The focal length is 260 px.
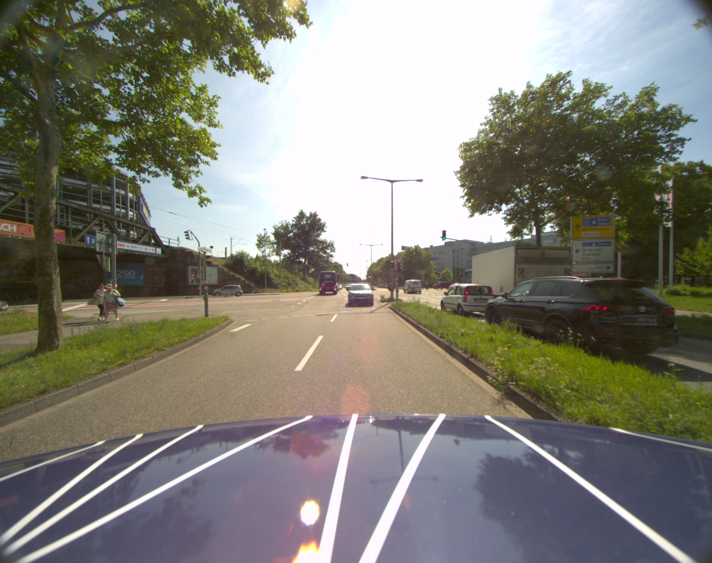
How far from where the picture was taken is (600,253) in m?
13.2

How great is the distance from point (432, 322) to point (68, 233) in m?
31.7

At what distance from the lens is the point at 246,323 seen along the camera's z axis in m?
11.7

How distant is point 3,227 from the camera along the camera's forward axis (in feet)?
59.2

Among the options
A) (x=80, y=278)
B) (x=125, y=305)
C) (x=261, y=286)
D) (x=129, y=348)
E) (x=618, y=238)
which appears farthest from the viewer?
(x=261, y=286)

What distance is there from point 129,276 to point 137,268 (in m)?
1.28

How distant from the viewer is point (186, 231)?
22767mm

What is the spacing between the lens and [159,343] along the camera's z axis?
664 centimetres

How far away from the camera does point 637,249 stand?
41275 millimetres

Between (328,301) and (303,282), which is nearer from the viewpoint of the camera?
(328,301)

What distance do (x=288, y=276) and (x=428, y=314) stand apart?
1620 inches

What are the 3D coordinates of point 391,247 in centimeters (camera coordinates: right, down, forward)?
(290, -281, 2174)

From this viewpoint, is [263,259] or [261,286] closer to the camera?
[261,286]

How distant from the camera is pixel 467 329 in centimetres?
746

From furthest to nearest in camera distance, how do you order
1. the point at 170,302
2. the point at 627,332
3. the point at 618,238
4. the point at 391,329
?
the point at 170,302
the point at 618,238
the point at 391,329
the point at 627,332

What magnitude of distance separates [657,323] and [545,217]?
1690 cm

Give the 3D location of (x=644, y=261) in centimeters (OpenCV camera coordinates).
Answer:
(4377, -294, 3959)

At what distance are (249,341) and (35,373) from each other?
160 inches

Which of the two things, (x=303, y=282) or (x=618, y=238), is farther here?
(x=303, y=282)

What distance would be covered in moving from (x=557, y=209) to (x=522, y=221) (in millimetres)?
1915

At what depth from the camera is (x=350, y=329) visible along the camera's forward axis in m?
9.51

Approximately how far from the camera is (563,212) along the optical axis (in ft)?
52.0

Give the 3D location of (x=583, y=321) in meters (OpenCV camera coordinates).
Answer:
(4.32, 0.77, 4.93)
